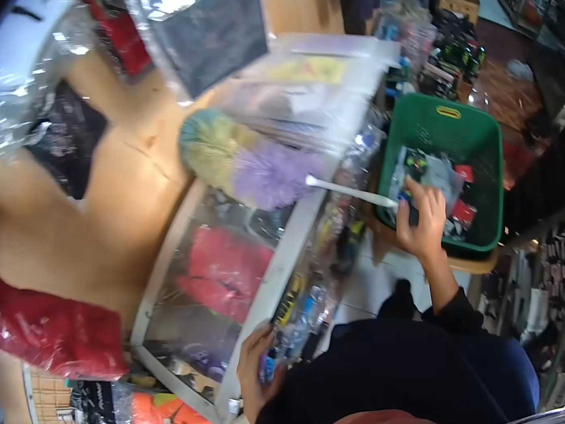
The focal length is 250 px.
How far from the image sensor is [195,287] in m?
0.499

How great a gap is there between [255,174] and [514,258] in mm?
1168

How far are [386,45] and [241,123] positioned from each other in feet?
1.437

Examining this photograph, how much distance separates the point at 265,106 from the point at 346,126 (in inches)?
7.20

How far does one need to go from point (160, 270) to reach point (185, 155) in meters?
0.262

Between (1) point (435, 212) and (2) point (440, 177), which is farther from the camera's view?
(2) point (440, 177)

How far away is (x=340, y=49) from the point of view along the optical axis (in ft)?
1.727

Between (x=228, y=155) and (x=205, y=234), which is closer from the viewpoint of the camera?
(x=228, y=155)

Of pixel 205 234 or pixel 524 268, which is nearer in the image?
pixel 205 234

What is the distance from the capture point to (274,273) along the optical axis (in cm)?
43.2

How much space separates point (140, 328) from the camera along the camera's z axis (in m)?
0.465

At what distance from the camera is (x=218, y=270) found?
0.497m

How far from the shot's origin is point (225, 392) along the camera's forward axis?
36.1cm

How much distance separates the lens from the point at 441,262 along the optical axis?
33.2 cm

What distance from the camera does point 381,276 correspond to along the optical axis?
1.319m

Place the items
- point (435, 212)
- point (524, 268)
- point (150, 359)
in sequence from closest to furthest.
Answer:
point (435, 212)
point (150, 359)
point (524, 268)

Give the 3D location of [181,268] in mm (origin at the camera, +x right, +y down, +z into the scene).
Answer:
(-228, 119, 512)

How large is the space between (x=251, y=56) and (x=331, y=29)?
38.40 inches

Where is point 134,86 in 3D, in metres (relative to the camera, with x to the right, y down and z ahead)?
(-0.292, -0.235, 0.368)

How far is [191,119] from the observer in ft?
1.758

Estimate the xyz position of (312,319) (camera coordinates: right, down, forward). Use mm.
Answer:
(98, 388, 840)

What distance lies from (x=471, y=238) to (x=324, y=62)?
762 mm

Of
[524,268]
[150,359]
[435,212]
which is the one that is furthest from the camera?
[524,268]
